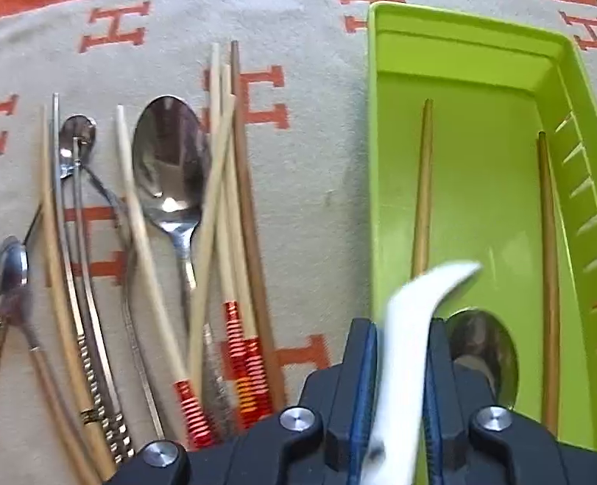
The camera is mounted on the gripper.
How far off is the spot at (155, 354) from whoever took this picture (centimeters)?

The camera is 18.9 cm from the spot at (155, 354).

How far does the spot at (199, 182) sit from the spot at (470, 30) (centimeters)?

I'd say 15.9 cm.

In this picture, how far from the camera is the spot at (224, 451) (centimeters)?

Close to 8.1 cm.

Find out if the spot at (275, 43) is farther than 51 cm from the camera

Nope.

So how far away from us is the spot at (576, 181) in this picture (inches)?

Close to 7.8 in.

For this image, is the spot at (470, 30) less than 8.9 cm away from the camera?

Nope.

